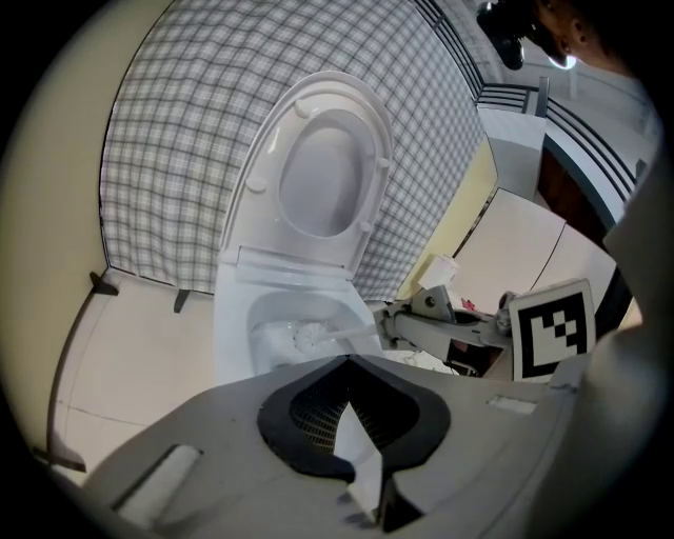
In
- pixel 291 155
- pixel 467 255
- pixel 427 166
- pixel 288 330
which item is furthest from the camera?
pixel 467 255

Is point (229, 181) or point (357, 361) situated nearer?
point (357, 361)

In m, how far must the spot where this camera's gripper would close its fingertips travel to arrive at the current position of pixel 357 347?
0.296

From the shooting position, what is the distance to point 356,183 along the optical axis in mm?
423

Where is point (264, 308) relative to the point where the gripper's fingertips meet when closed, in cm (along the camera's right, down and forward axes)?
(-17.3, 3.0, 21.7)

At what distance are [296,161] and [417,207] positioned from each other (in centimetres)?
81.8

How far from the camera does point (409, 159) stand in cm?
66.5

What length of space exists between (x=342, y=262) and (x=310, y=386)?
1.415ft

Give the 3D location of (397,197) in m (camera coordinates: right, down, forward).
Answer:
(0.308, -0.396, 0.776)

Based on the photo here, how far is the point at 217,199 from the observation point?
1.482ft

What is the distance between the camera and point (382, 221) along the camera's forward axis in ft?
2.715

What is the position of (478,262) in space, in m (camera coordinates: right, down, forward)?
(1.525, -0.096, 1.422)

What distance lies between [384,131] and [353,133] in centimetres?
8.5

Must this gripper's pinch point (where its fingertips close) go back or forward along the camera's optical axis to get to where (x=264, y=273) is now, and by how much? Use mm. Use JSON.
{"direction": "forward", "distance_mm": 227}

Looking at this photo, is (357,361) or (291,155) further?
(291,155)

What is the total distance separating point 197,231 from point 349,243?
0.573 metres

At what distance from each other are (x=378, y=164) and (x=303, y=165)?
0.639ft

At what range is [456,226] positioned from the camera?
4.017ft

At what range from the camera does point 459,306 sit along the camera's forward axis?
99.6cm

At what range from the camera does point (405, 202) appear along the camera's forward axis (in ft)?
2.699

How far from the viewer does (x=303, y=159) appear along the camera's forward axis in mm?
335

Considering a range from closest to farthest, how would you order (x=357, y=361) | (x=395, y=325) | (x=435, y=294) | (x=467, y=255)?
(x=357, y=361) → (x=435, y=294) → (x=395, y=325) → (x=467, y=255)

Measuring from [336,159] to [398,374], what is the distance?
18.21 inches

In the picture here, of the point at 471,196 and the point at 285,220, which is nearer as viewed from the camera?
the point at 285,220

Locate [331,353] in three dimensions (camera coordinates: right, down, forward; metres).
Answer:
(-0.025, 0.238, 0.431)

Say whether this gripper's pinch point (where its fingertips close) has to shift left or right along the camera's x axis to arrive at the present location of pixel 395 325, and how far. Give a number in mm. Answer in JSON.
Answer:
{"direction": "right", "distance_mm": 59}

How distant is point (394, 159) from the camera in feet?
2.085
